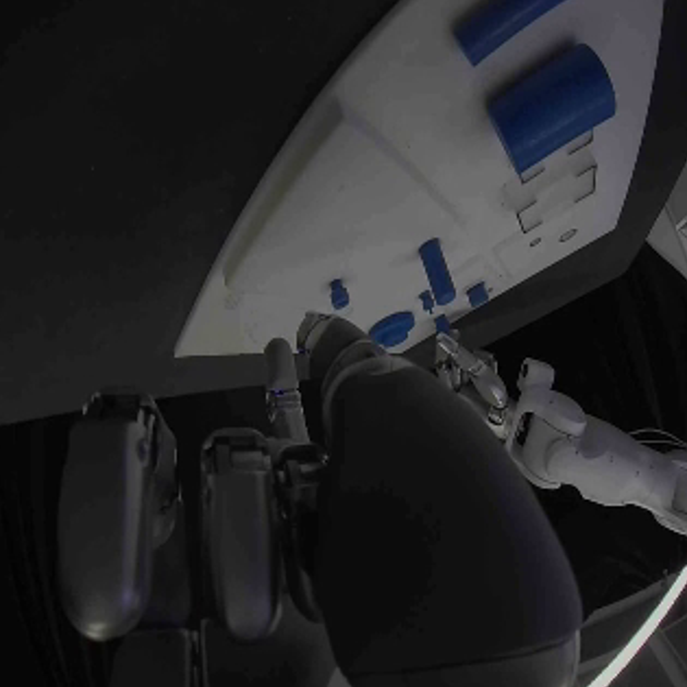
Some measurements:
**Question:** Quick check: how far is pixel (594, 312) from pixel (459, 236)? [inches] Return JSON.
**Answer:** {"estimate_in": 44.8}

**Question:** Relative to the camera, is pixel (417, 138) nearer than pixel (491, 195)? Return JSON.
**Answer:** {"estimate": true}

**Question:** For this image, determine the depth of pixel (136, 284). [inches] Return JSON.
**Answer:** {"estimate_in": 6.5}

**Question:** Estimate the true distance between pixel (491, 195) and pixel (417, 138). [inches] Return JSON.
**Answer:** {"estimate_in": 3.6}

**Question:** How far is pixel (158, 369) from me, looking through this camera? [inches] Return JSON.
**Answer:** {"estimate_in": 10.2}

**Question:** please estimate depth for pixel (459, 236)
[inches] Return JSON.
**Answer:** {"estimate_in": 8.4}

**Question:** Looking at this photo, what's the depth of pixel (594, 312)? [inches] Return JSON.
**Answer:** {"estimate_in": 35.9}

